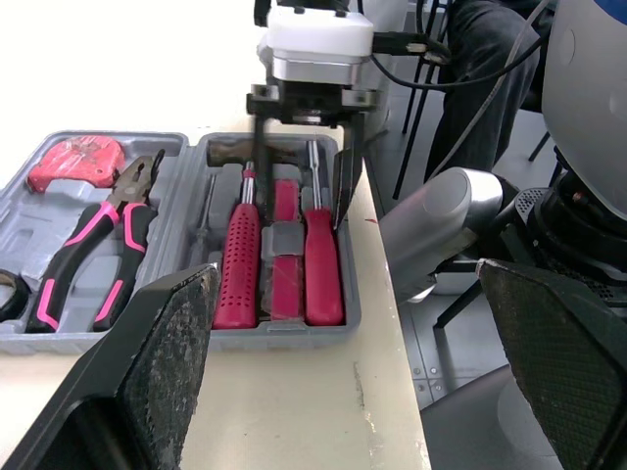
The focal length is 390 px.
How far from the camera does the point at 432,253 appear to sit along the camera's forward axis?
43.6cm

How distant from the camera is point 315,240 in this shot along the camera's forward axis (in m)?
0.248

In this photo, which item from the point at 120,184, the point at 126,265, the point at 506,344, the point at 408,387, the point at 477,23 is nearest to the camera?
the point at 506,344

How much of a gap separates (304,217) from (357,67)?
0.377 ft

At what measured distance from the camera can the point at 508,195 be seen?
1.301 feet

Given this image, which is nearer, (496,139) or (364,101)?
(364,101)

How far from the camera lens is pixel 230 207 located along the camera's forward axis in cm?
27.3

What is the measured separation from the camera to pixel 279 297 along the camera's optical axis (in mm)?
222

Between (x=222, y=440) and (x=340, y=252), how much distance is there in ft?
0.400

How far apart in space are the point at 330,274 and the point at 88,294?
145 mm

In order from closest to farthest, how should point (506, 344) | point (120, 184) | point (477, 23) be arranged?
point (506, 344), point (120, 184), point (477, 23)

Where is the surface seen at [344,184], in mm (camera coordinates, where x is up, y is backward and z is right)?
(32, -244, 18)

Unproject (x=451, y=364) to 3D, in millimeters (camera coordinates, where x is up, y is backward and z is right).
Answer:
(-333, -998, 349)

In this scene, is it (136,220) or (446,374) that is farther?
(446,374)

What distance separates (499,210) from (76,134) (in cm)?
39.8

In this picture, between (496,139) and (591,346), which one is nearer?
(591,346)

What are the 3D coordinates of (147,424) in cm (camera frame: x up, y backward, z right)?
(-3.0, -6.2, -2.7)

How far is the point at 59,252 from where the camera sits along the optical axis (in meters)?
0.234

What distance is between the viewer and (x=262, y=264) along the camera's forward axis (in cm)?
24.7

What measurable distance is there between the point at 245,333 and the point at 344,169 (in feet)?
0.377

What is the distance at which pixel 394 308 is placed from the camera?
237mm

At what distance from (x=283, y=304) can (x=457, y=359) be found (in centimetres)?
92.2

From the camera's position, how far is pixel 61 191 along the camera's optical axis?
275mm
